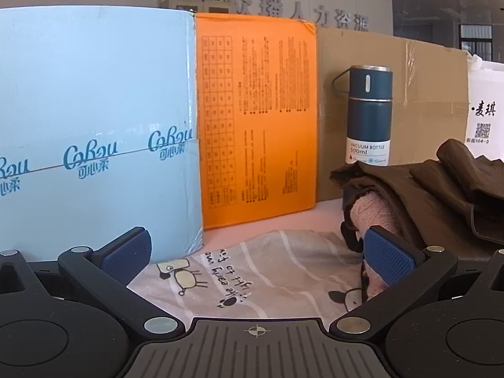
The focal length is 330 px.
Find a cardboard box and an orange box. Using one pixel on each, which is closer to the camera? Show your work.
Cardboard box: pixel (411, 93), depth ≈ 54.8 cm
Orange box: pixel (257, 129), depth ≈ 43.9 cm
Compare the depths: 43.9 < 54.8
Answer: orange box
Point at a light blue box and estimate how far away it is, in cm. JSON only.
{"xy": [46, 129], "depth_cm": 23.4}
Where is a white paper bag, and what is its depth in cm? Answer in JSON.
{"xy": [491, 111], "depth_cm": 68.6}
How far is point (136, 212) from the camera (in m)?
0.308
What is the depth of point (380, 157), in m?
0.441
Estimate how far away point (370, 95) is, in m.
0.423
